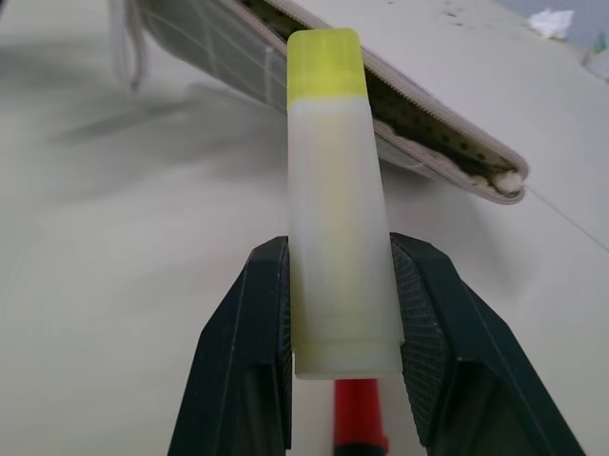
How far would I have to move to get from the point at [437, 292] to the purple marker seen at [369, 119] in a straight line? Can't see any purple marker
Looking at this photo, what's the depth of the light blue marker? No light blue marker in view
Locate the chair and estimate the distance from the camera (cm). No chair in this image
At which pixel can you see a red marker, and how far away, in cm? [357, 417], 12.9 centimeters
